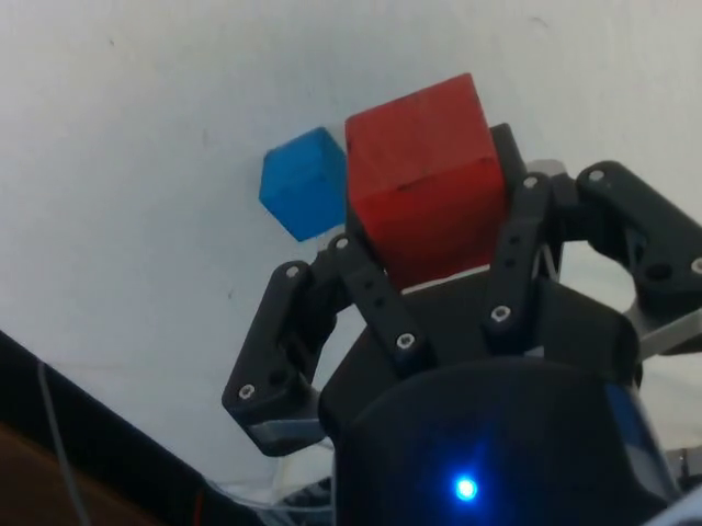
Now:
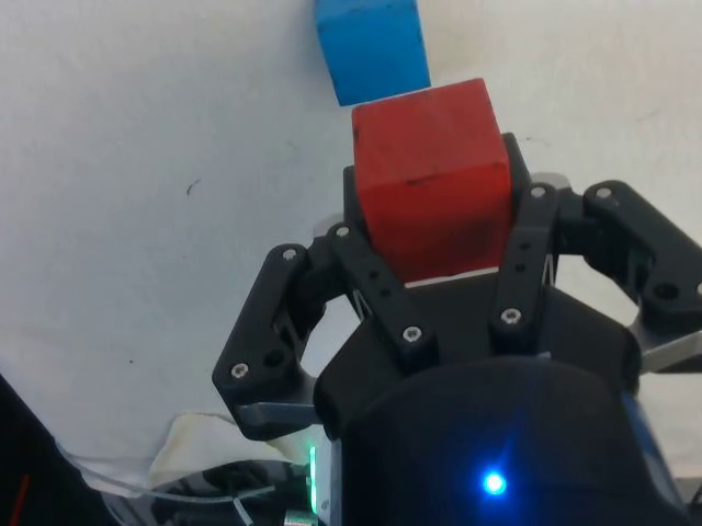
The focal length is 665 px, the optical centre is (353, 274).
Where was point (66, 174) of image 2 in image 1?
[140, 302]
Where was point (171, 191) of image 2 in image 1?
[215, 299]
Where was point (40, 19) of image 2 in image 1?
[89, 216]
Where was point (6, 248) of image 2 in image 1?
[118, 354]
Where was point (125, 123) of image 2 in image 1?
[167, 264]
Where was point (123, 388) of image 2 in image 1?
[232, 431]
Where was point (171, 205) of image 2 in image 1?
[218, 307]
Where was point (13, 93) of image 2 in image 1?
[89, 262]
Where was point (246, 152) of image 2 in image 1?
[257, 265]
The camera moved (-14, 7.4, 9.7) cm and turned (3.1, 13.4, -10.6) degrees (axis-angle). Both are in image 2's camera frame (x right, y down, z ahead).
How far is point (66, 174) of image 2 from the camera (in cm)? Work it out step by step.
Same point in image 1: (140, 302)
Lens distortion: small
Without the rotation = (140, 302) rotated by (-3.1, -13.4, 10.6) degrees = (-54, 283)
Parallax in x = -54 − 66 = -120 px
Pixels from centre = -54 − 353 = -407 px
Depth = (focal length × move right − pixels from centre × move ahead) ÷ parallax = (665 × (-14) − (-407) × 9.7) ÷ (-120) = (-9310 − (-3947.9)) ÷ (-120) = -5362.1 ÷ (-120) = 44.7 cm
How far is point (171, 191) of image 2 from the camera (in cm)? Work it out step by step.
Same point in image 1: (215, 299)
Lens distortion: small
Without the rotation = (215, 299) rotated by (-3.1, -13.4, 10.6) degrees = (35, 295)
Parallax in x = 35 − 171 = -136 px
Pixels from centre = 35 − 353 = -318 px
Depth = (focal length × move right − pixels from centre × move ahead) ÷ parallax = (665 × (-14) − (-318) × 9.7) ÷ (-136) = (-9310 − (-3084.6)) ÷ (-136) = -6225.4 ÷ (-136) = 45.8 cm
